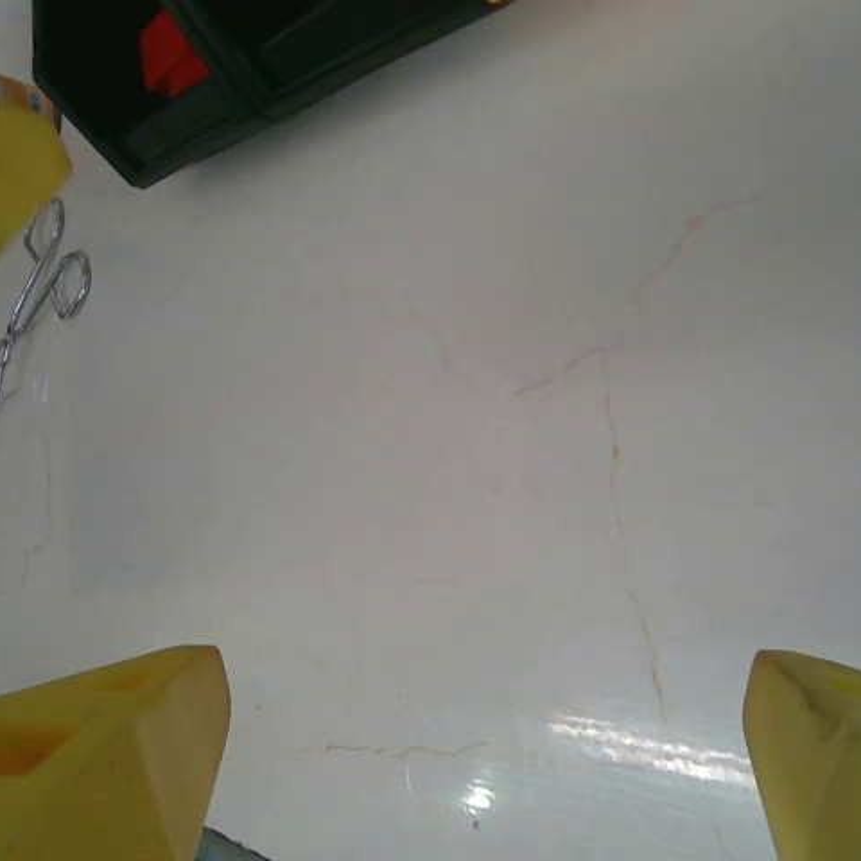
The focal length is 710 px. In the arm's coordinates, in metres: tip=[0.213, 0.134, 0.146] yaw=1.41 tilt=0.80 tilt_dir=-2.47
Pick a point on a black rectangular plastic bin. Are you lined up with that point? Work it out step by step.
Black rectangular plastic bin: at (275, 54)
Going straight down, the gripper lands at: (774, 564)
Error right in the picture ≈ -0.176 m
Error up in the picture ≈ 0.191 m
Picture right, in the arm's axes = (cos(yaw), sin(yaw)) = (cos(1.41), sin(1.41)) = (0.160, 0.987)
Picture up, in the arm's axes = (-sin(yaw), cos(yaw)) = (-0.987, 0.160)
Move = error right · picture right + error up · picture up = -0.176 · (0.160, 0.987) + 0.191 · (-0.987, 0.160) = (-0.217, -0.143) m
New position = tip + move = (0.213, 0.134) + (-0.217, -0.143) = (-0.004, -0.009) m
Distance to move = √((-0.217)² + (-0.143)²) = 0.260 m
Lined up (within 0.02 m)? 0.260 ≥ 0.02, so no
